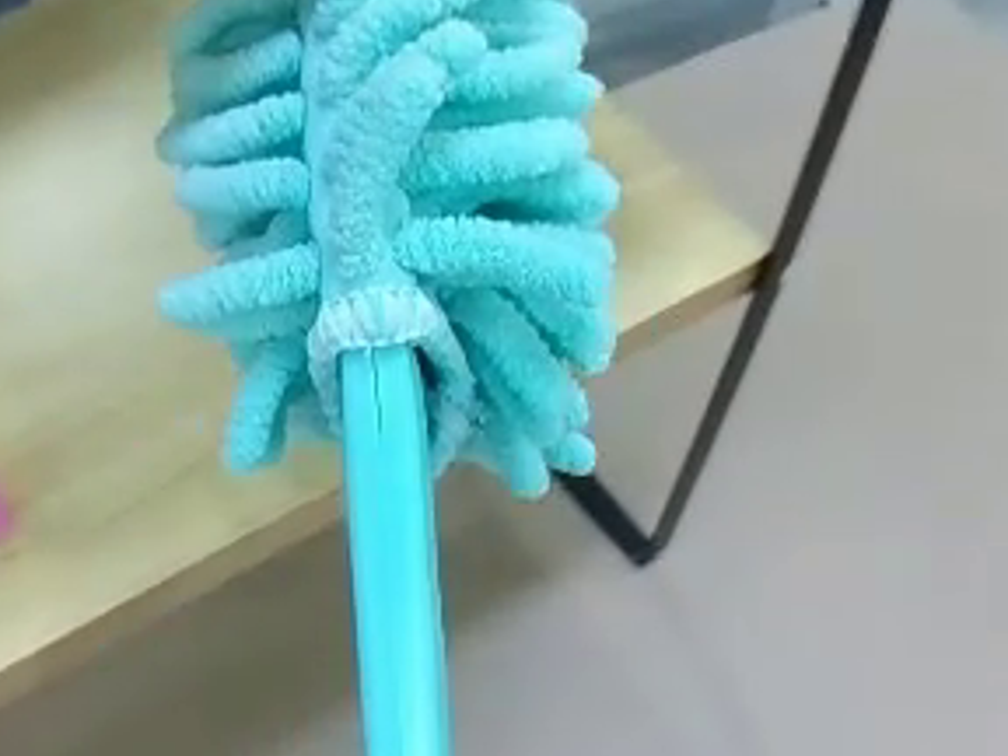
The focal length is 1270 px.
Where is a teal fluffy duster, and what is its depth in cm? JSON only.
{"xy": [390, 180], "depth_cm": 14.1}
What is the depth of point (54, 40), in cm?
34.3
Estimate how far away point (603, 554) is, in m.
0.449
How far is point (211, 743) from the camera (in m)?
0.414
